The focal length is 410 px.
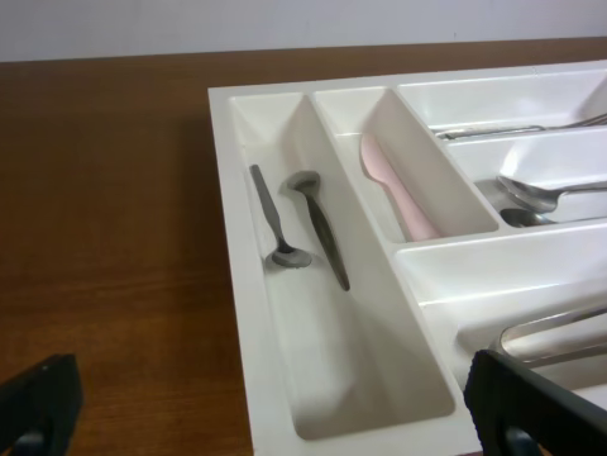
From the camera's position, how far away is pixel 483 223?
28.3 centimetres

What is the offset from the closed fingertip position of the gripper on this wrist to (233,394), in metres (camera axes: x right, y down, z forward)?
(-0.033, 0.060, 0.133)

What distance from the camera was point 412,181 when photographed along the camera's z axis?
362 mm

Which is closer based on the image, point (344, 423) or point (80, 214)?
point (344, 423)

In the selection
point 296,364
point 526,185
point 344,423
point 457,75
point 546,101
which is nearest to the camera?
point 344,423

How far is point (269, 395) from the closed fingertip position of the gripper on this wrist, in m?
0.094

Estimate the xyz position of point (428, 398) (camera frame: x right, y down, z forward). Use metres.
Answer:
(0.060, 0.082, 0.202)

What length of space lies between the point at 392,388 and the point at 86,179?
301 mm

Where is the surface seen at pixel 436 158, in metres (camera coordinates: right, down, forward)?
(0.105, -0.055, 0.333)

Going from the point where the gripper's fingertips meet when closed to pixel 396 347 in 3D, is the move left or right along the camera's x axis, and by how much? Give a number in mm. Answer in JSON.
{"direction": "right", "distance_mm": 58}

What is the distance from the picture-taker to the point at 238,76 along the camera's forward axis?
507mm

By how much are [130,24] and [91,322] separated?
42.6 cm

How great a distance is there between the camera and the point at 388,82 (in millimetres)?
411

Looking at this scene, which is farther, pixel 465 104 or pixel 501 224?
pixel 465 104

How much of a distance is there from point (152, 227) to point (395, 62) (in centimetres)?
40.4

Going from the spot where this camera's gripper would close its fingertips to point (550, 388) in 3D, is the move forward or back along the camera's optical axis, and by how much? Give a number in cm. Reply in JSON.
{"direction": "back", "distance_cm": 2.0}

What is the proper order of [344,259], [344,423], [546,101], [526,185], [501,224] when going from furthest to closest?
1. [546,101]
2. [526,185]
3. [344,259]
4. [501,224]
5. [344,423]

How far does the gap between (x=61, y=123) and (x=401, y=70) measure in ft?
1.350

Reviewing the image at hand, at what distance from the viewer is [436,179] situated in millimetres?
331

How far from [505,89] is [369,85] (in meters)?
0.147

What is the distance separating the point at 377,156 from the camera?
0.397 metres

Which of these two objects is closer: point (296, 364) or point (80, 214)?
point (296, 364)

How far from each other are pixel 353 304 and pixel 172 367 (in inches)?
4.75

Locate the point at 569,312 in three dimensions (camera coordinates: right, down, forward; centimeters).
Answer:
(17.6, 5.6, 28.2)

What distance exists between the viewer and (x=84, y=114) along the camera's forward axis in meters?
0.427

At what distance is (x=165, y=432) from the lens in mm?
211

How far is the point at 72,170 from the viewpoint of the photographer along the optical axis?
35.9cm
